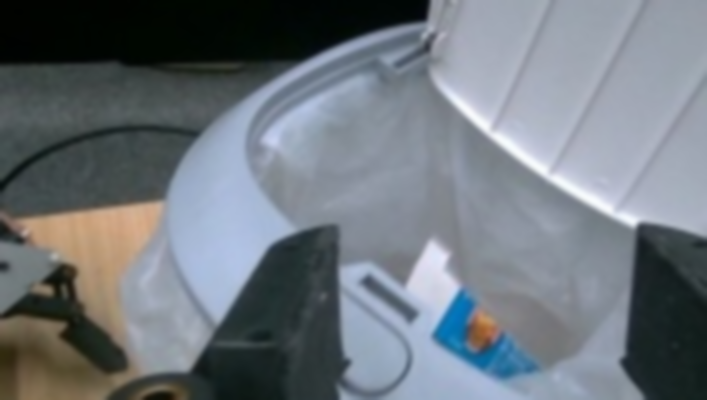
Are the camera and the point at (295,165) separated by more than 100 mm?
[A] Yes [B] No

[A] Yes

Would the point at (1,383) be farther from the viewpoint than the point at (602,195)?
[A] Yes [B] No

[A] Yes

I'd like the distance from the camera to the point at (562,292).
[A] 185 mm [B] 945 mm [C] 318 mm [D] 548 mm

[C] 318 mm

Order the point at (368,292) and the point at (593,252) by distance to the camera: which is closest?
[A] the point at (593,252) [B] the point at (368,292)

[B] the point at (368,292)

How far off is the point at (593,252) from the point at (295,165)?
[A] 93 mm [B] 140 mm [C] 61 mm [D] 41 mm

[B] 140 mm

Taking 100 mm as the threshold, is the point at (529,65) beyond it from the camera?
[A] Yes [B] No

[A] Yes

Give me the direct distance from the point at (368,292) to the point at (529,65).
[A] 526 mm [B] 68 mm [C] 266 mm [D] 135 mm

[D] 135 mm

